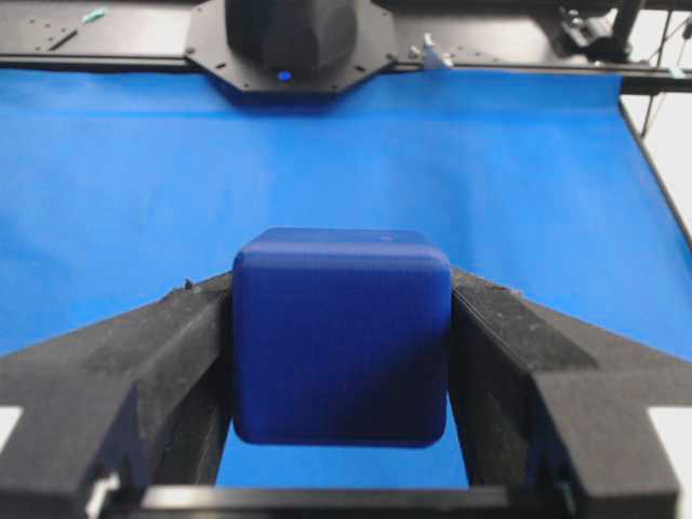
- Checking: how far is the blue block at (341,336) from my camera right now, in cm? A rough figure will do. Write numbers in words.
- Thirteen centimetres.
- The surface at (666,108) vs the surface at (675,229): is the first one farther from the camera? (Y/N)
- Y.
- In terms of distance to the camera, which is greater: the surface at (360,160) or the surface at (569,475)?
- The surface at (360,160).
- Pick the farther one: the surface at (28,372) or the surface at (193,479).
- The surface at (193,479).
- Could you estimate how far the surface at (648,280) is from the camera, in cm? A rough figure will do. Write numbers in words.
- Fifty-one centimetres.
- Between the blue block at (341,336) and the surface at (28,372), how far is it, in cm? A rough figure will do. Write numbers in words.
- Six centimetres.
